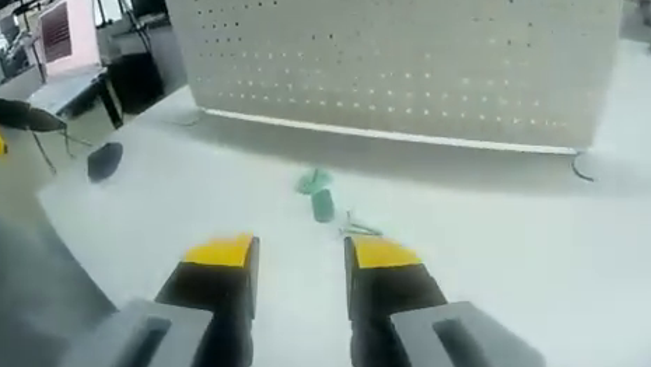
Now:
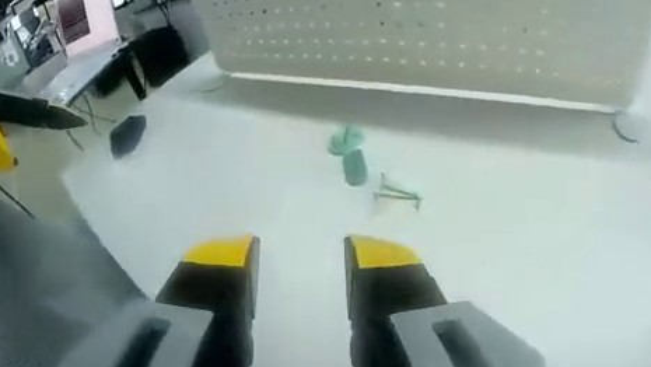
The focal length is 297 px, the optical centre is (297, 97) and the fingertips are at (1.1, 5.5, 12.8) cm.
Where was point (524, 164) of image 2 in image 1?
[482, 204]
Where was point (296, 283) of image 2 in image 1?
[270, 308]
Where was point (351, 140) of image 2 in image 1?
[319, 181]
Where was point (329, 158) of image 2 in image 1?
[298, 197]
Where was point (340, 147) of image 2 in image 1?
[309, 187]
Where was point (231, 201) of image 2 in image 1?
[206, 230]
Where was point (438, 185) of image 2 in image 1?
[402, 223]
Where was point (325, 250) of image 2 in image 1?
[298, 278]
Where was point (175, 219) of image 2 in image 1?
[152, 244]
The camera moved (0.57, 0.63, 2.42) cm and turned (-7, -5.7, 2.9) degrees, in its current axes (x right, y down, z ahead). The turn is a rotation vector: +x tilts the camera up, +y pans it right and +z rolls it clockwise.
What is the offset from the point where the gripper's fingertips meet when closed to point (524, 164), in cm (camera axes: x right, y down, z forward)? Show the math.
In image 1: (482, 204)
Lens distortion: too large to triangulate
Depth ≈ 23.6 cm
Right of the camera ≈ 23.5 cm
Down from the camera ≈ 7.0 cm
From the fingertips = (right, down, depth) - fingertips = (23.5, 7.0, 23.6) - (1.1, 5.5, 12.8) = (22.4, 1.5, 10.8) cm
Between the fingers? no
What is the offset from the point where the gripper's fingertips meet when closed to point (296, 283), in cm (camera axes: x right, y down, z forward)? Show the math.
In image 1: (270, 308)
Lens distortion: too large to triangulate
Depth ≈ 21.3 cm
Right of the camera ≈ -0.1 cm
Down from the camera ≈ 15.6 cm
From the fingertips = (right, down, depth) - fingertips = (-0.1, 15.6, 21.3) - (1.1, 5.5, 12.8) = (-1.2, 10.1, 8.5) cm
Between the fingers? no
